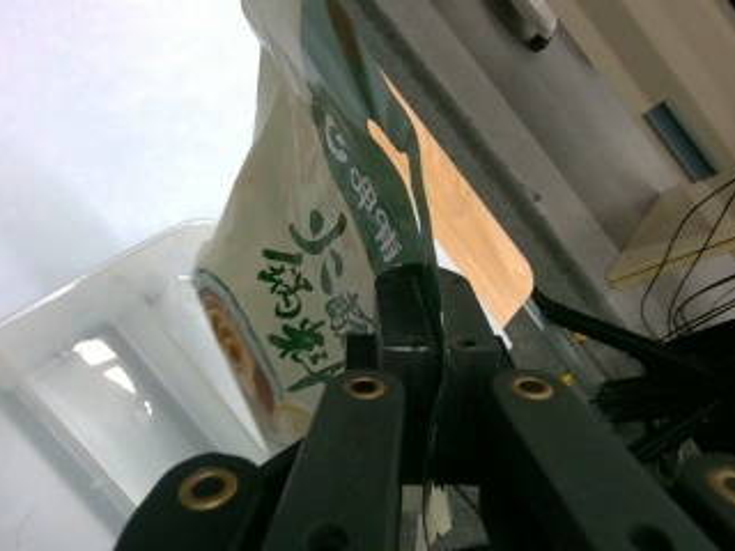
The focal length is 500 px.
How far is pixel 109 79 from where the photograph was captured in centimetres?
29.5

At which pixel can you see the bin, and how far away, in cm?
[26, 379], 22.8 cm

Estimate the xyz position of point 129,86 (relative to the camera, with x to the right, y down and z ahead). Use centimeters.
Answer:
(-14.3, -11.4, 30.0)

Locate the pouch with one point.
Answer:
[302,265]

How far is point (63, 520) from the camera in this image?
0.218m

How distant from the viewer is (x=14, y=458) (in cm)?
21.8

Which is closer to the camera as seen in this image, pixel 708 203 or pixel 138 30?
pixel 138 30

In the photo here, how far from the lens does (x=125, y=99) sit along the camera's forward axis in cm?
29.6

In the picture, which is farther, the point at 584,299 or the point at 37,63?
the point at 584,299

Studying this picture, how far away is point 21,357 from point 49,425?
0.113ft

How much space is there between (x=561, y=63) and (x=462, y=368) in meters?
1.943

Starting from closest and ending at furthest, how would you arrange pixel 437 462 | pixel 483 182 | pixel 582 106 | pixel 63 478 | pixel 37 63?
pixel 437 462, pixel 63 478, pixel 37 63, pixel 483 182, pixel 582 106

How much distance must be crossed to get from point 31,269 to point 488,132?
1345 mm

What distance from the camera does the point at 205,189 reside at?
0.988 ft

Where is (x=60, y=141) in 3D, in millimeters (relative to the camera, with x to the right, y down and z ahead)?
(-166, -73, 271)

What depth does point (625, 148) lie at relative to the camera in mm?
1751

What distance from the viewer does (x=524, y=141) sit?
4.871ft

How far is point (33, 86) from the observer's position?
274 millimetres

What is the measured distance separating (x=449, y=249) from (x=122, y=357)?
25.5 cm
